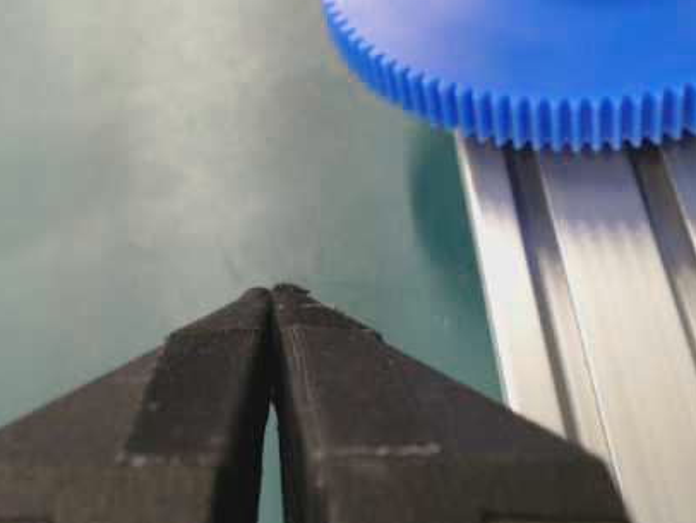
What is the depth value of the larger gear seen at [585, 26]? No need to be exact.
Around 28cm.
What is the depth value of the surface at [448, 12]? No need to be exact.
Around 30cm.
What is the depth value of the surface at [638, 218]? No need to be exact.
Around 28cm.
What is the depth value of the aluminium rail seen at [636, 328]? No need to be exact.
Around 26cm.
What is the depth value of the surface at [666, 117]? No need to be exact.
Around 27cm.
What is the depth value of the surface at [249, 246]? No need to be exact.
Around 33cm.
